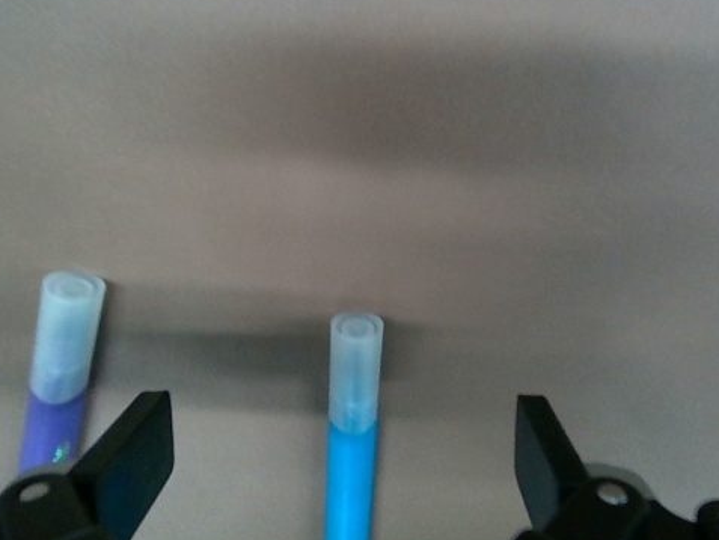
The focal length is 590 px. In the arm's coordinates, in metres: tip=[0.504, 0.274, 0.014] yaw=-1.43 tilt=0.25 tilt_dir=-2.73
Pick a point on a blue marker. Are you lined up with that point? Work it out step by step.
Blue marker: at (353, 445)
Spot straight below the gripper: (350, 382)
Gap right in the image ≈ 0.001 m
Gap up in the image ≈ -0.023 m
Image right, in the arm's axes = (cos(yaw), sin(yaw)) = (cos(-1.43), sin(-1.43)) = (0.140, -0.990)
Image up, in the arm's axes = (-sin(yaw), cos(yaw)) = (0.990, 0.140)
Move = gap right × image right + gap up × image up = 0.001 × (0.140, -0.990) + (-0.023) × (0.990, 0.140) = (-0.023, -0.004) m
New position = tip + move = (0.504, 0.274) + (-0.023, -0.004) = (0.481, 0.270) m
Length of the move = √((-0.023)² + (-0.004)²) = 0.023 m
Lined up (within 0.02 m)? 0.023 ≥ 0.02, so no
